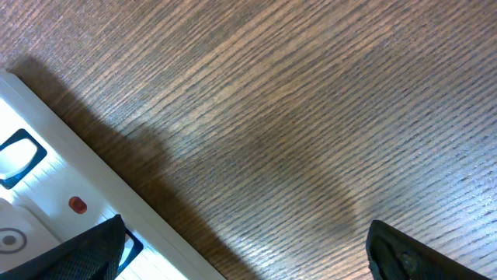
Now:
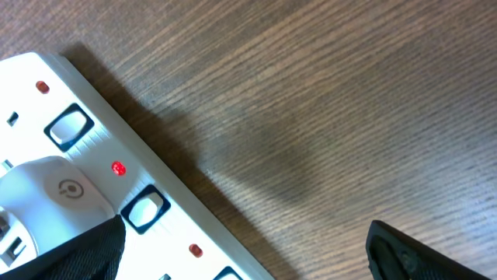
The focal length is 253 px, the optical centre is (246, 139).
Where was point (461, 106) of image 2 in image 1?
[444, 112]
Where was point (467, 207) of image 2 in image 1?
[466, 224]
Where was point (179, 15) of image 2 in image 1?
[120, 37]
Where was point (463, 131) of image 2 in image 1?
[450, 140]
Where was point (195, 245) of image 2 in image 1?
out of view
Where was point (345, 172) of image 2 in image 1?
[325, 197]
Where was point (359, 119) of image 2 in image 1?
[332, 136]
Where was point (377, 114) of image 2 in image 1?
[351, 129]
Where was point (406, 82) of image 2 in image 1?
[380, 89]
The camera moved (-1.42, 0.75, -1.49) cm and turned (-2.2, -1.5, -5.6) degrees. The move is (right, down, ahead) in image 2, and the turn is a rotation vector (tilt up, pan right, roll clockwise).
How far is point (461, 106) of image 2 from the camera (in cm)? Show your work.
In image 1: (444, 112)
Lens distortion: small
Corrected for the turn = (444, 112) rotated by (2.2, 1.5, 5.6) degrees = (458, 122)
Parallax in y = 122 − 106 = 16 px
Pixels from centre = 122 − 139 = -17 px
Depth = (focal length × move down − pixels from centre × move ahead) ÷ parallax = (253 × 0.75 − (-17) × (-1.49)) ÷ 16 = (189.75 − 25.33) ÷ 16 = 164.42 ÷ 16 = 10.3 cm
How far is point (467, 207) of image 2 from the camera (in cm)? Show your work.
In image 1: (466, 224)
Lens distortion: small
Corrected for the turn = (466, 224) rotated by (2.2, 1.5, 5.6) degrees = (466, 237)
Parallax in y = 237 − 207 = 30 px
Pixels from centre = 237 − 139 = 98 px
Depth = (focal length × move down − pixels from centre × move ahead) ÷ parallax = (253 × 0.75 − 98 × (-1.49)) ÷ 30 = (189.75 − (-146.02)) ÷ 30 = 335.77 ÷ 30 = 11.2 cm
